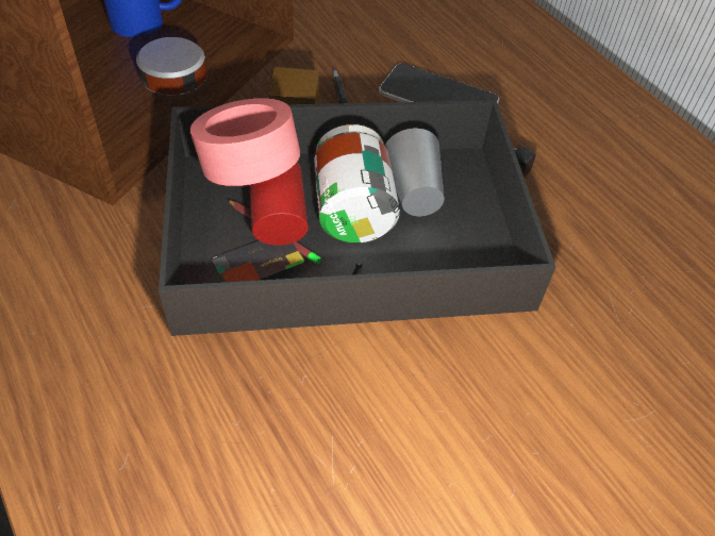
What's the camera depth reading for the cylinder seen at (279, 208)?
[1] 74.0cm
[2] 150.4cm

1

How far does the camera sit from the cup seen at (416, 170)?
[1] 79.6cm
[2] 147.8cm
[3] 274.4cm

1

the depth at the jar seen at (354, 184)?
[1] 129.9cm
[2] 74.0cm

2

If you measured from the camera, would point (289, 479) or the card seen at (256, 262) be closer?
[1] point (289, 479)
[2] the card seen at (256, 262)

1

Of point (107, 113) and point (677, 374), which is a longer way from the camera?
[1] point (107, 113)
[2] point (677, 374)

1

